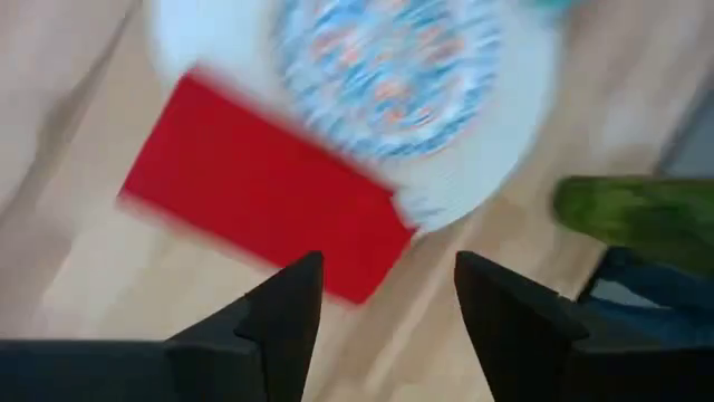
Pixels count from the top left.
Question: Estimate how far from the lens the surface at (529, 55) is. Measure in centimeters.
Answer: about 37.0 centimeters

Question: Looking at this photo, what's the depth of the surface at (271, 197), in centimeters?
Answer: about 30.5 centimeters

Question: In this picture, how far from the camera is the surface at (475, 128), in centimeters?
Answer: about 36.4 centimeters

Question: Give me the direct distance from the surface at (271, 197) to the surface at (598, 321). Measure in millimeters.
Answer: about 269 millimeters

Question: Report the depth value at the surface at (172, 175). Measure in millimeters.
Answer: about 280 millimeters

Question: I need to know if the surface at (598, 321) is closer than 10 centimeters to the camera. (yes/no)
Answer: yes

